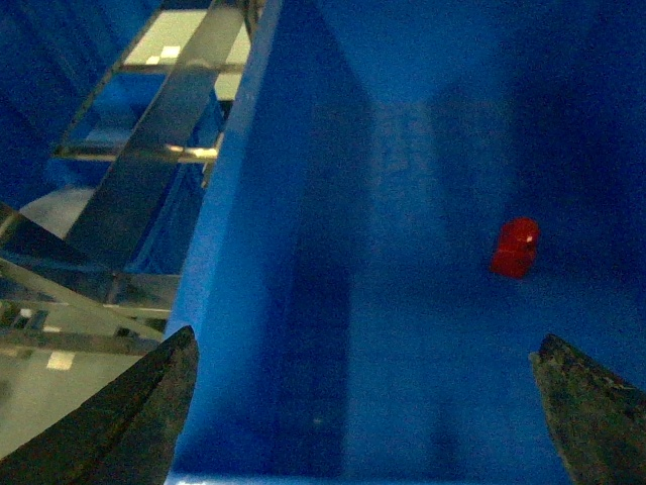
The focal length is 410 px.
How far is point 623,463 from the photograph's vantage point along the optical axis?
74 millimetres

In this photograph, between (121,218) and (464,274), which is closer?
(464,274)

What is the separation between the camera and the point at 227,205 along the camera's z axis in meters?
0.229

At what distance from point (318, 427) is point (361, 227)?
0.203 m

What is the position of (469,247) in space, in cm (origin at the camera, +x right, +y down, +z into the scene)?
(13.8, -0.3, 40.2)

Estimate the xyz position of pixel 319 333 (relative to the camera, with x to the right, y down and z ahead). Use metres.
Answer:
(-0.011, 0.074, 0.357)

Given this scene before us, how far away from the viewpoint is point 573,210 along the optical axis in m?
0.419

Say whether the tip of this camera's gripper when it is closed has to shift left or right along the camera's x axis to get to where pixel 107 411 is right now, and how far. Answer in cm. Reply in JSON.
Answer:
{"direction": "left", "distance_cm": 4.7}

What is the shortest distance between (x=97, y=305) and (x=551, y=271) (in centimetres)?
44.5

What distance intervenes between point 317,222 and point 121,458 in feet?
1.213

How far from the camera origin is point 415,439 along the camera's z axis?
0.302m

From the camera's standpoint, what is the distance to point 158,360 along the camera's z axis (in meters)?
0.082

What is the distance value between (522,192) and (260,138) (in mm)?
300

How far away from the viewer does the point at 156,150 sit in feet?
1.689

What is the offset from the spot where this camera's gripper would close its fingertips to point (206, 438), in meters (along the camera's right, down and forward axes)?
(-0.068, 0.065, 0.087)

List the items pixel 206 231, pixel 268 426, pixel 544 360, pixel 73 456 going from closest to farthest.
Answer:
pixel 73 456, pixel 544 360, pixel 206 231, pixel 268 426

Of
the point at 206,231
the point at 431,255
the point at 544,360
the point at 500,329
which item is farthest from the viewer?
the point at 431,255

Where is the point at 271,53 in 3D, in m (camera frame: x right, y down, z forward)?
(-0.048, -0.157, 0.319)

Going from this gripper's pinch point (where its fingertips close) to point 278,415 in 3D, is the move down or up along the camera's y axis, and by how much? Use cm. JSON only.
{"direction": "down", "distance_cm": 10.7}

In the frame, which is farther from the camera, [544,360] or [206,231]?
[206,231]

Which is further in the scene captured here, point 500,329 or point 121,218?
point 121,218

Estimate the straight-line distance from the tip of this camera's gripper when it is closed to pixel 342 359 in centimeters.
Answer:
25.1

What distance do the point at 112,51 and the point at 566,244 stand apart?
729 mm

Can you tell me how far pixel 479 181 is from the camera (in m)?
0.455

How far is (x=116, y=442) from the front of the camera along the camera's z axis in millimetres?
66

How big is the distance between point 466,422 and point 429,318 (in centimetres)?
9.0

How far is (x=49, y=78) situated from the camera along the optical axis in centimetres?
52.0
